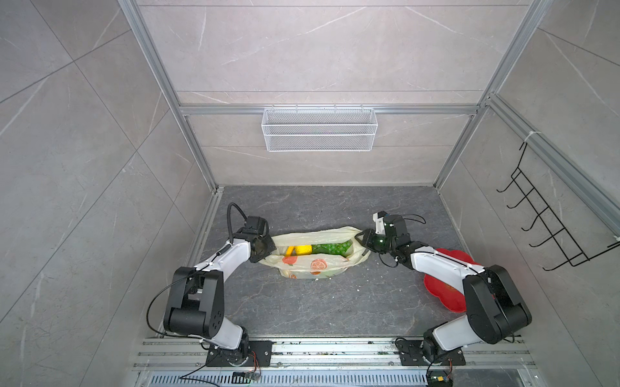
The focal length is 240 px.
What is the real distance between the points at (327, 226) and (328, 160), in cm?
32.5
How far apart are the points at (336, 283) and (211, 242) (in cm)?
55.9
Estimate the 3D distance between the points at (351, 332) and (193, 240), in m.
0.79
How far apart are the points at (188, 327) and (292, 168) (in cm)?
86.1
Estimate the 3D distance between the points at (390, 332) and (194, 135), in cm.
110.3
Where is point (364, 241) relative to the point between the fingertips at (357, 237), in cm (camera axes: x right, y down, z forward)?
0.7, -0.1, -10.5
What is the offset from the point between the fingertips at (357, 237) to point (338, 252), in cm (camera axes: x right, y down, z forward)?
-6.8, 6.7, 4.8
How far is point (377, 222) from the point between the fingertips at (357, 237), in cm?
10.7
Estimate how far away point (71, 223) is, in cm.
54.5
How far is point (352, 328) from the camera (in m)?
0.80
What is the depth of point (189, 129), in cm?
98.8
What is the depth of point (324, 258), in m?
0.83
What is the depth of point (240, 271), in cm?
94.0
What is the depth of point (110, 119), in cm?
65.1
